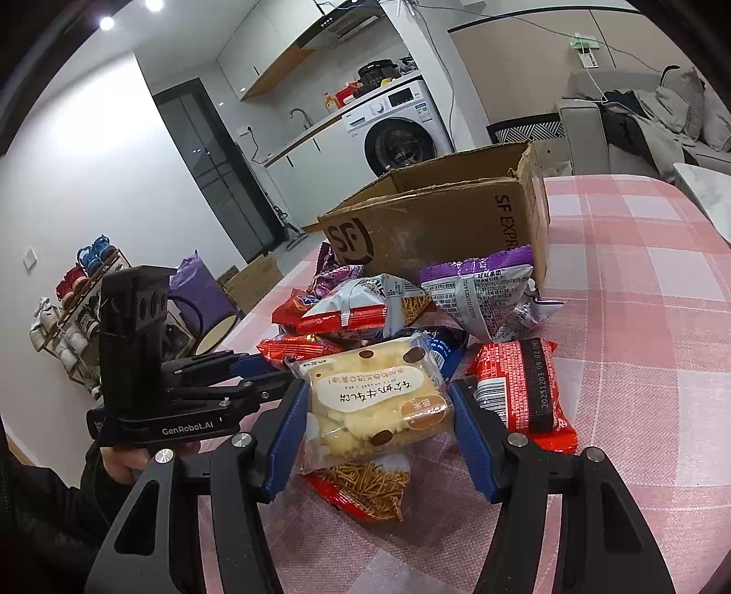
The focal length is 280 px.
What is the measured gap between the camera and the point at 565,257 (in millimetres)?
249

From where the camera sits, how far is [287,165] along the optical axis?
261.3cm

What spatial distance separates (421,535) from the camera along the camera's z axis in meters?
0.126

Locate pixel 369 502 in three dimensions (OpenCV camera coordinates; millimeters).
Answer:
(-5, 100, 127)

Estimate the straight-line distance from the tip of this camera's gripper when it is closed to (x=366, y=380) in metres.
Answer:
0.013

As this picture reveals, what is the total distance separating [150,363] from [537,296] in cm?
27.2

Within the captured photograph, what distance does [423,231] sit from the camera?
0.733ft

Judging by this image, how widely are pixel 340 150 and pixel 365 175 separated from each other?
33.7 centimetres

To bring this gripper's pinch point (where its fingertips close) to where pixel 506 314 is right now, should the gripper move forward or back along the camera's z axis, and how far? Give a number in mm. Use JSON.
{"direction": "forward", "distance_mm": 43}

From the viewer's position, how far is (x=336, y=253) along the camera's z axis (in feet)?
1.039

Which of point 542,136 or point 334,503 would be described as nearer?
point 334,503

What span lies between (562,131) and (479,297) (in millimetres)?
2604

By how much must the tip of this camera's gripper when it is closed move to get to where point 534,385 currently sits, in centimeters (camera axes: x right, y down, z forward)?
(8.9, 0.3, 1.1)

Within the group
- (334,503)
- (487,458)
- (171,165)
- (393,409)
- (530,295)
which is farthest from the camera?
(171,165)

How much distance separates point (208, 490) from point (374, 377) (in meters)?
0.084

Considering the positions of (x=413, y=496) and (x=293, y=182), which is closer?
(x=413, y=496)

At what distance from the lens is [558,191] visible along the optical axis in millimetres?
371

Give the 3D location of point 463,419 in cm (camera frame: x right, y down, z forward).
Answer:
(3.1, 3.7, 9.4)

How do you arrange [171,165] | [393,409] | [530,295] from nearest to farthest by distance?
[393,409], [530,295], [171,165]

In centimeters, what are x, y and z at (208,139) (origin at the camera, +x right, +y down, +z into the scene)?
(-184.2, -191.9, 217.6)

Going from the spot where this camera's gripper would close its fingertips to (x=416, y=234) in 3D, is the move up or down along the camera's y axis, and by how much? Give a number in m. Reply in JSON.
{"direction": "up", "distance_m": 0.106}

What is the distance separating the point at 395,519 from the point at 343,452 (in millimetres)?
61

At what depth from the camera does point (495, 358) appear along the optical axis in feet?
0.537

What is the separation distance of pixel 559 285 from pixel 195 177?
315.2cm

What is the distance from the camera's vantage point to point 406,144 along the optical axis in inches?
71.97

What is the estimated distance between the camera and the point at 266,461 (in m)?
0.069

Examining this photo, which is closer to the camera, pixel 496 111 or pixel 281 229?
pixel 496 111
